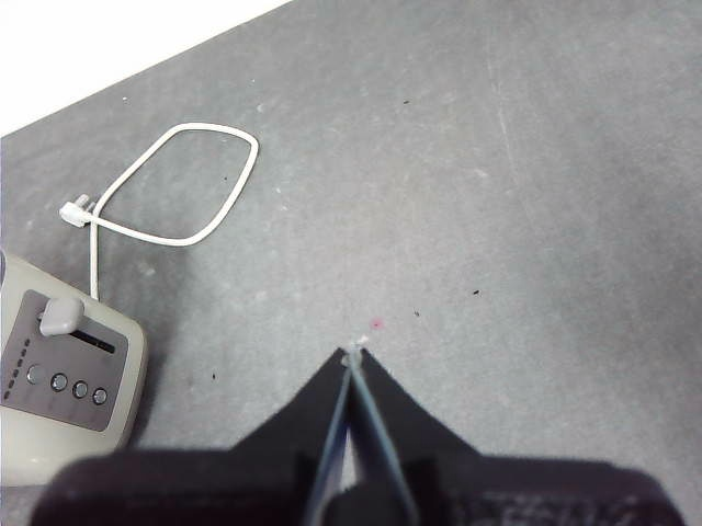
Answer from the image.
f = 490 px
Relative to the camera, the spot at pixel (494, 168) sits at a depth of forty-six centimetres.
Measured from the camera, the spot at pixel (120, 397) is forty-two centimetres away.
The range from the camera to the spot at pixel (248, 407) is forty-three centimetres.
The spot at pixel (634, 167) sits forty-one centimetres from the camera.
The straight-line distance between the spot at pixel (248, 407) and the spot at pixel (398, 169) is twenty-seven centimetres.
